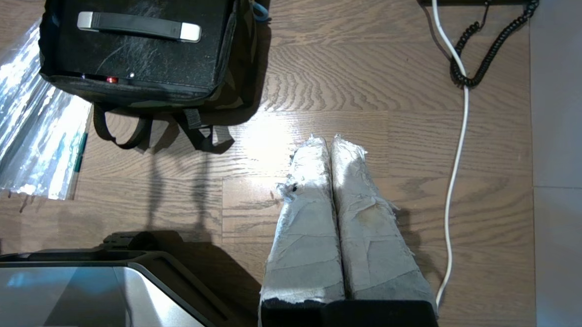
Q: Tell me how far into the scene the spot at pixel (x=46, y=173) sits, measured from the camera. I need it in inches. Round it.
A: 26 in
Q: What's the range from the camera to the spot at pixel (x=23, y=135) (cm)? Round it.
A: 65 cm
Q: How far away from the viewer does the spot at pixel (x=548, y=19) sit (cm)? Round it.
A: 56 cm
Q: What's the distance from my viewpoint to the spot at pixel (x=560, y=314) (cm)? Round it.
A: 54 cm
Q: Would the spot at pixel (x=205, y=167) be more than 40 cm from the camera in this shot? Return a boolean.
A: true
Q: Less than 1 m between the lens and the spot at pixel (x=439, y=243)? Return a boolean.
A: true
